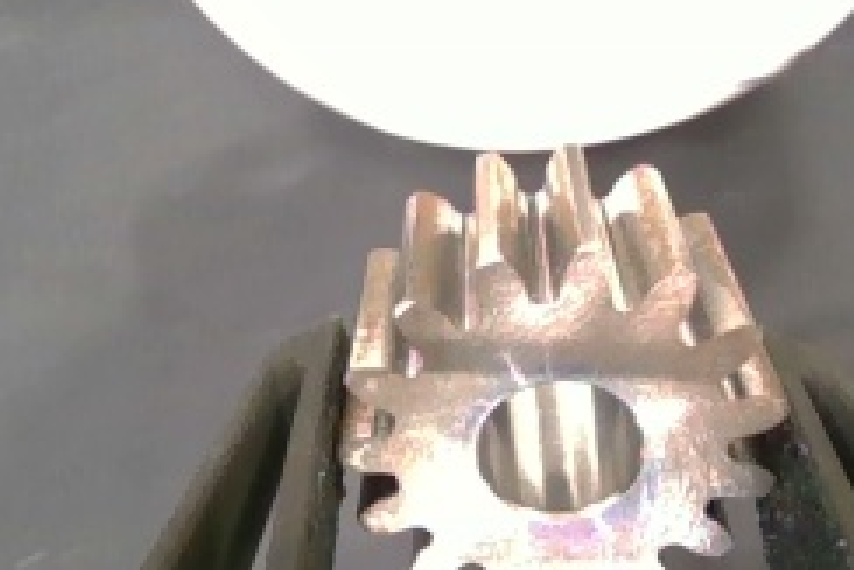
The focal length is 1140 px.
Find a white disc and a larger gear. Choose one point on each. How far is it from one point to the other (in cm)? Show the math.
White disc: pixel (498, 8), depth ≈ 19.3 cm
Larger gear: pixel (561, 375), depth ≈ 10.2 cm
Gap in the image plane ≈ 6.4 cm
Depth gap = 19.3 − 10.2 = 9.1 cm
Total distance = √(gap in the image plane² + depth gap²) = √(6.4² + 9.1²) = 11.1 cm
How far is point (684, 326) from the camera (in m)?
0.102
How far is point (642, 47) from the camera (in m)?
0.197
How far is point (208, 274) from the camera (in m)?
0.213
